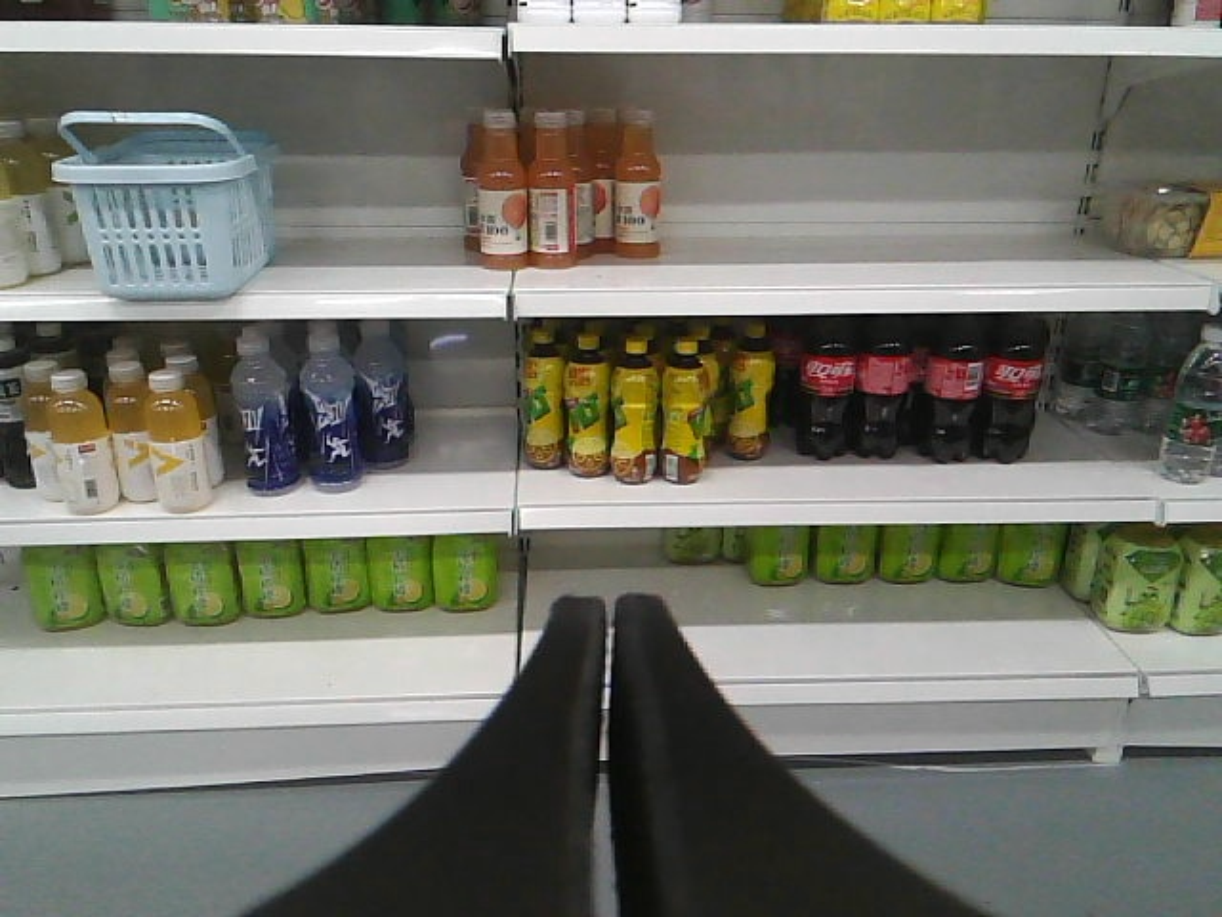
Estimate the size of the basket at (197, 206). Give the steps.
Physical size: about 23.2 cm
Edges: (75, 206), (272, 206)
Apparent size = 272 - 75 = 197 px
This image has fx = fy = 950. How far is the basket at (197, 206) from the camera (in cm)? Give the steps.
Distance from the camera = focal length * physical size / apparent size = 950 * 23.2 / 197 = 111.9 cm
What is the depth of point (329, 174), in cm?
143.0
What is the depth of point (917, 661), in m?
1.378
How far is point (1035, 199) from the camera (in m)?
1.496
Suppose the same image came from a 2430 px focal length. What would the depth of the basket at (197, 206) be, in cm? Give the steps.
Distance from the camera = focal length * physical size / apparent size = 2430 * 23.2 / 197 = 286.2 cm
